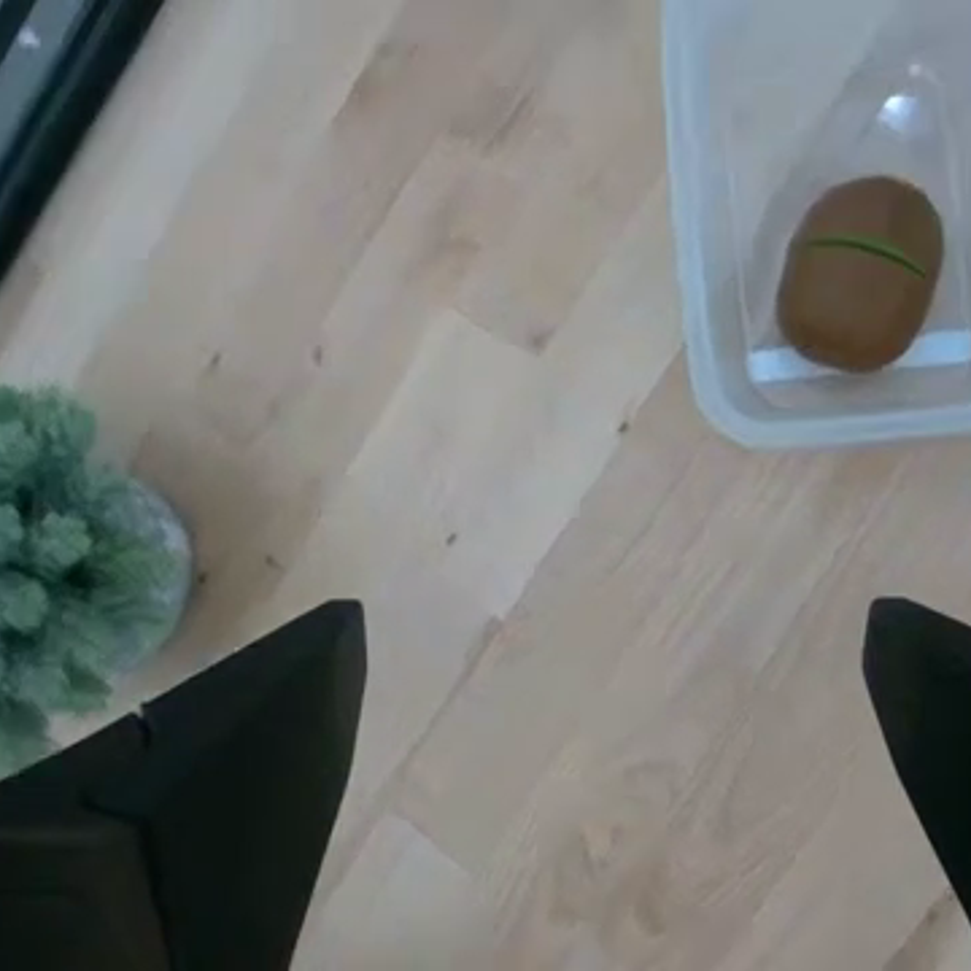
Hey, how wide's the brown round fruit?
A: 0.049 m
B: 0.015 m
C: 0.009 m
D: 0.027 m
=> A: 0.049 m
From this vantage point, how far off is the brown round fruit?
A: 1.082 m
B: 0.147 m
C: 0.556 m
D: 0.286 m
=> D: 0.286 m
